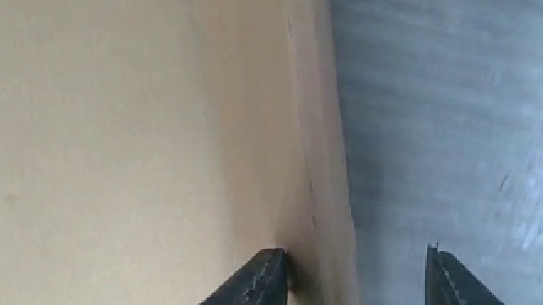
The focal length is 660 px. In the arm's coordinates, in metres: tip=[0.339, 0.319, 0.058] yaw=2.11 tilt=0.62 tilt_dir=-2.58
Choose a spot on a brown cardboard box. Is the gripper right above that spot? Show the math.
Brown cardboard box: at (86, 108)
Spot straight below the gripper: (350, 262)
Error right in the image ≈ -0.074 m
Error up in the image ≈ 0.029 m
Image right, in the arm's axes = (cos(yaw), sin(yaw)) = (cos(2.11), sin(2.11)) = (-0.513, 0.858)
Image up, in the arm's axes = (-sin(yaw), cos(yaw)) = (-0.858, -0.513)
Move = error right × image right + error up × image up = -0.074 × (-0.513, 0.858) + 0.029 × (-0.858, -0.513) = (0.013, -0.078) m
Goal = tip + move = (0.339, 0.319) + (0.013, -0.078) = (0.352, 0.241) m
Length of the move = √(0.013² + (-0.078)²) = 0.079 m
Lined up (within 0.02 m)? 0.079 ≥ 0.02, so no
